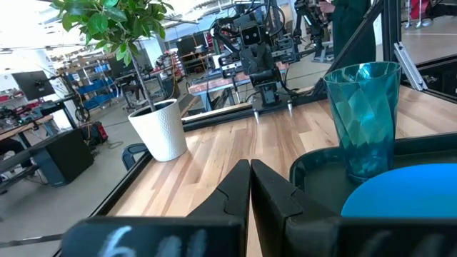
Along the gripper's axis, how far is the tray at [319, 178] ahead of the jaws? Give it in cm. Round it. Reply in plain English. The remaining forward travel before the fingers are even with the tray is 23 cm.
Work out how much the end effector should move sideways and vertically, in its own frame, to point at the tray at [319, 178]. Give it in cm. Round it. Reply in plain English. The in-plane displacement from the gripper axis to the tray at [319, 178] amounts to 13 cm right and 15 cm down.
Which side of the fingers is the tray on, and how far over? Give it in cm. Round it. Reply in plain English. The side offset from the fingertips to the tray works out to 13 cm right.
